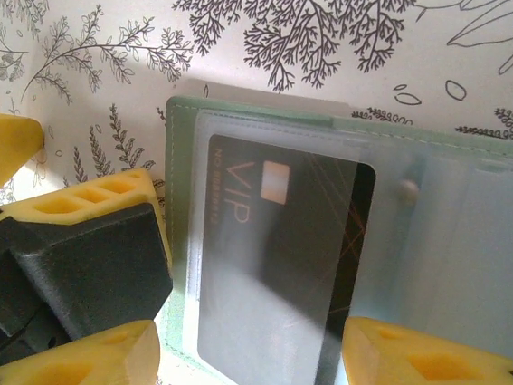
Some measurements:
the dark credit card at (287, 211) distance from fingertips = 3.6 cm
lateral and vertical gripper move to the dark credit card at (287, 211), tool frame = right by 1.1 cm, then up by 2.5 cm
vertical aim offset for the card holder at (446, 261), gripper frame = up by 2.2 cm
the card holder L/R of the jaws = right
